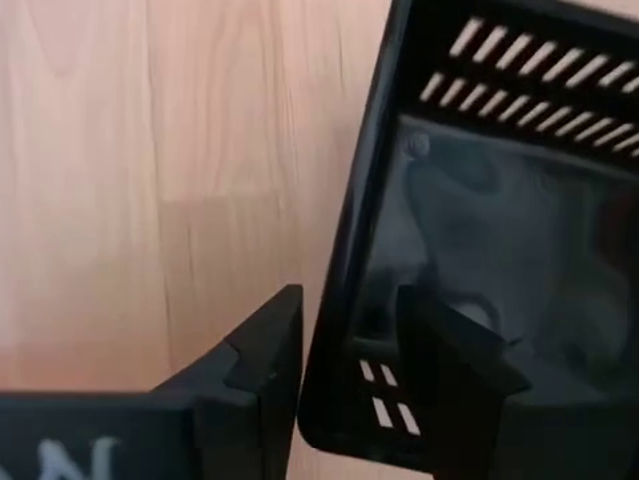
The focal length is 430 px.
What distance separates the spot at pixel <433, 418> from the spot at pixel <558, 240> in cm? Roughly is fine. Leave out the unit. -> 10
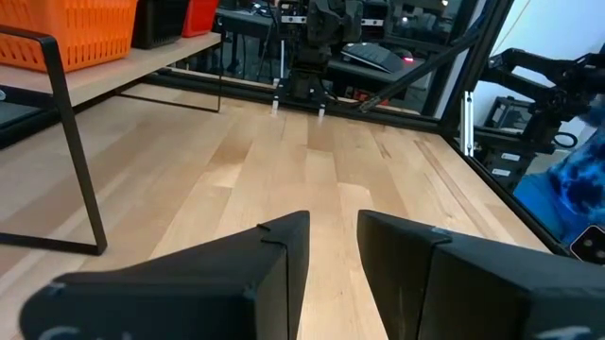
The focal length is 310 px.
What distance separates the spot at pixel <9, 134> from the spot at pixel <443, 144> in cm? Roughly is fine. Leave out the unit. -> 72
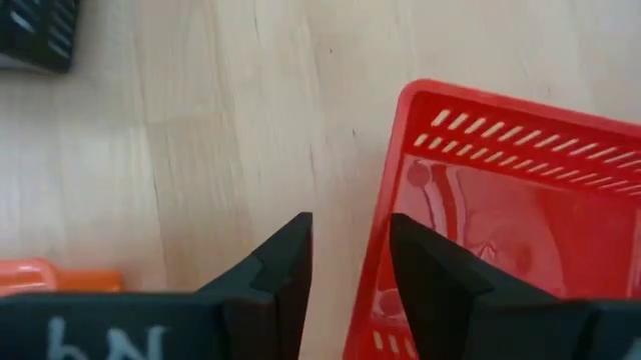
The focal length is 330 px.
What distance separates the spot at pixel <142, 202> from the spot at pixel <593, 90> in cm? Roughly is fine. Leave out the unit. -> 25
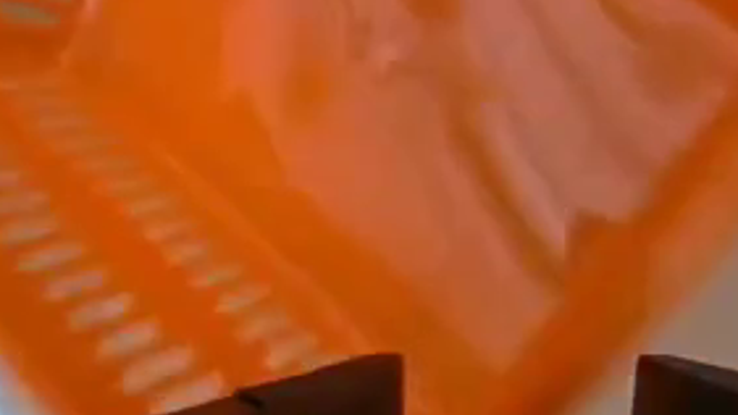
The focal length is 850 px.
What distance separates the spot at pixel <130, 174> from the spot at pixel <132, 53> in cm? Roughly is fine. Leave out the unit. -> 3
